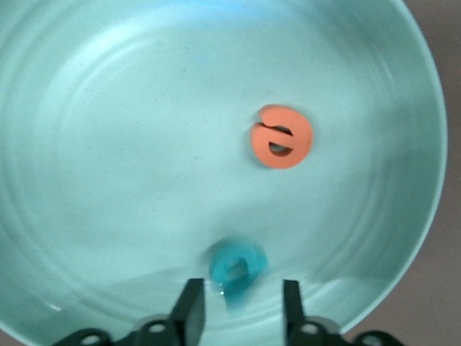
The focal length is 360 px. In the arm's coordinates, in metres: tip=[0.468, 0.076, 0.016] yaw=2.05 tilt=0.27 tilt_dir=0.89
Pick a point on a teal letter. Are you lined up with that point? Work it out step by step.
Teal letter: at (236, 270)
Where the gripper would land: (243, 289)
Error right in the image ≈ -0.003 m
Error up in the image ≈ 0.009 m
Image right, in the arm's axes = (cos(yaw), sin(yaw)) = (cos(2.05), sin(2.05)) = (-0.461, 0.887)
Image up, in the arm's axes = (-sin(yaw), cos(yaw)) = (-0.887, -0.461)
Move = error right * image right + error up * image up = -0.003 * (-0.461, 0.887) + 0.009 * (-0.887, -0.461) = (-0.007, -0.007) m
Target = tip + move = (0.468, 0.076) + (-0.007, -0.007) = (0.461, 0.069) m
Length of the move = sqrt((-0.007)^2 + (-0.007)^2) = 0.010 m
Lined up (within 0.02 m)? 0.010 < 0.02, so yes
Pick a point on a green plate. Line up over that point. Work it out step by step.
Green plate: at (79, 84)
Where the gripper would land: (243, 289)
Error right in the image ≈ -0.059 m
Error up in the image ≈ 0.097 m
Image right, in the arm's axes = (cos(yaw), sin(yaw)) = (cos(2.05), sin(2.05)) = (-0.461, 0.887)
Image up, in the arm's axes = (-sin(yaw), cos(yaw)) = (-0.887, -0.461)
Move = error right * image right + error up * image up = -0.059 * (-0.461, 0.887) + 0.097 * (-0.887, -0.461) = (-0.059, -0.097) m
Target = tip + move = (0.468, 0.076) + (-0.059, -0.097) = (0.409, -0.021) m
Length of the move = sqrt((-0.059)^2 + (-0.097)^2) = 0.114 m
Already lined up (within 0.02 m)? 0.114 >= 0.02, so no
